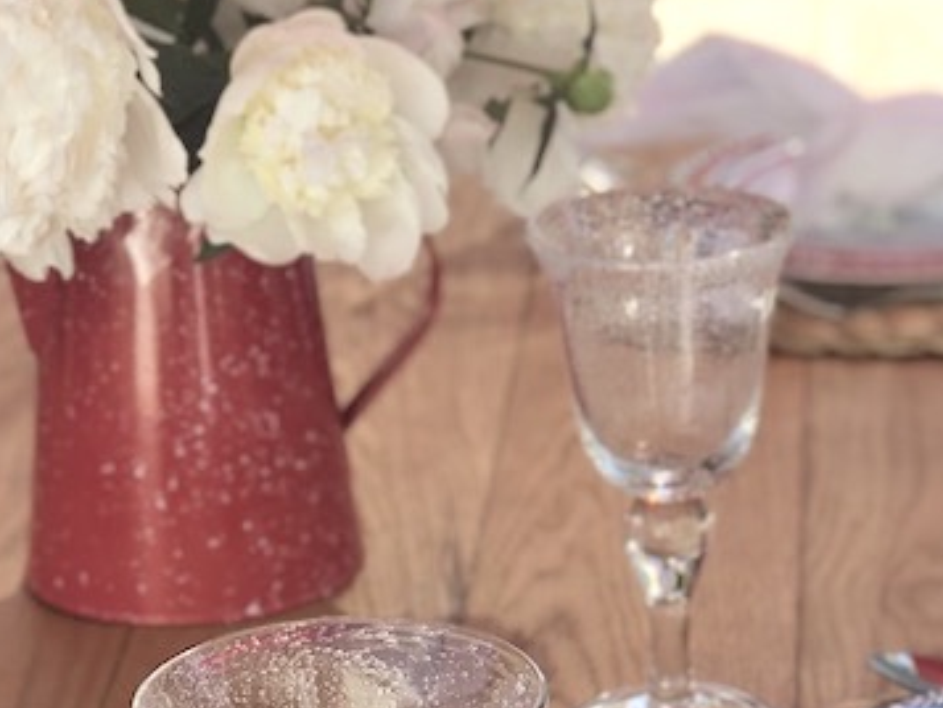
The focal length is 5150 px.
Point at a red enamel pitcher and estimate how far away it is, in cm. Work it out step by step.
Pixel: (191, 429)
Edge pixels: (162, 207), (202, 619)
Apparent span = √((202 - 162)² + (619 - 207)²) = 414 px
Real span ≈ 14.9 cm
Distance from the camera = focal length × real span / apparent span = 5150 × 14.9 / 414 = 185.4 cm
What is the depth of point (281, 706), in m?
1.424
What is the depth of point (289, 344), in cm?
184.8
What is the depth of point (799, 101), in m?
2.243
